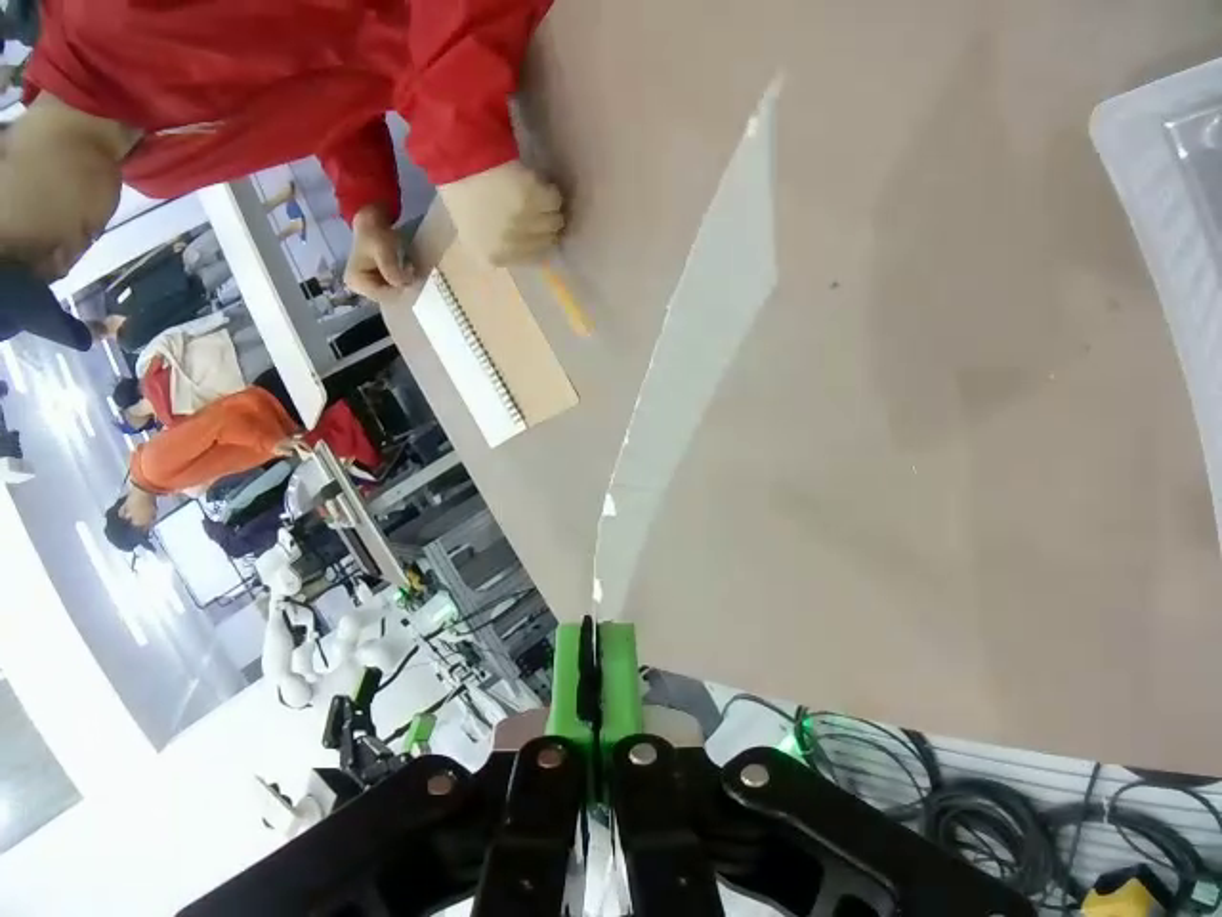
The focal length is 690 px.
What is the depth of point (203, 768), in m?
3.643
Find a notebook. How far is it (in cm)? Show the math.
Location: (506, 373)
Opposite edges: (441, 258), (534, 423)
Apparent size = sqrt((534 - 441)^2 + (423 - 258)^2) = 189 px
Actual size ≈ 20.9 cm
Depth = focal length * actual size / apparent size = 690 * 20.9 / 189 = 76.3 cm
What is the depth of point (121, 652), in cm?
373.3
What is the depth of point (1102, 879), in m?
0.549
